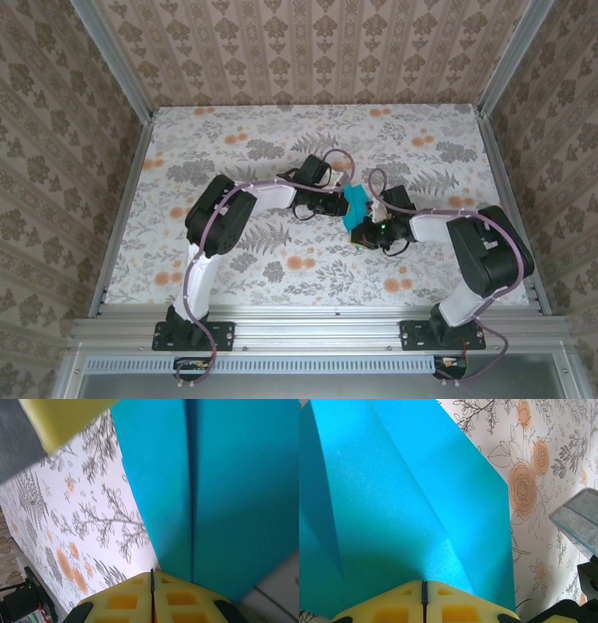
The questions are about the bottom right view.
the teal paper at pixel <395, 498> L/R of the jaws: Left.
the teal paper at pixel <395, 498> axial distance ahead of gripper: 0.01 metres.
